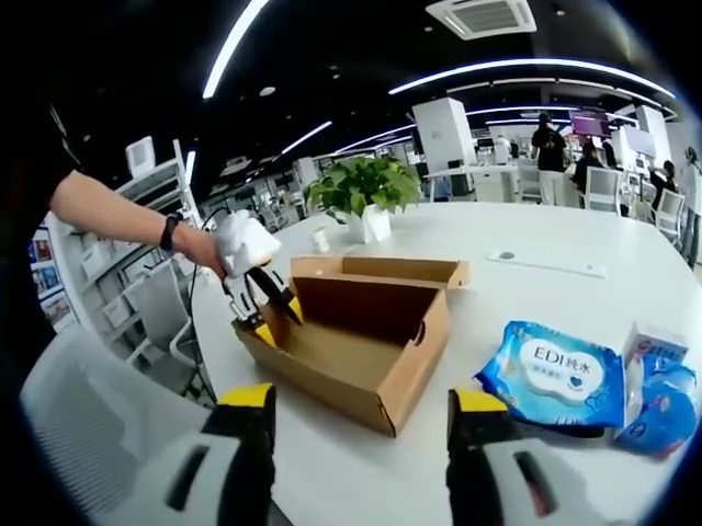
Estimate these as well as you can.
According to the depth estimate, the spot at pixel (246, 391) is 4 inches from the camera.
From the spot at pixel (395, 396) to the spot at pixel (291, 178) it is 257 inches.
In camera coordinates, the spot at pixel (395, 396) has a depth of 7 inches.
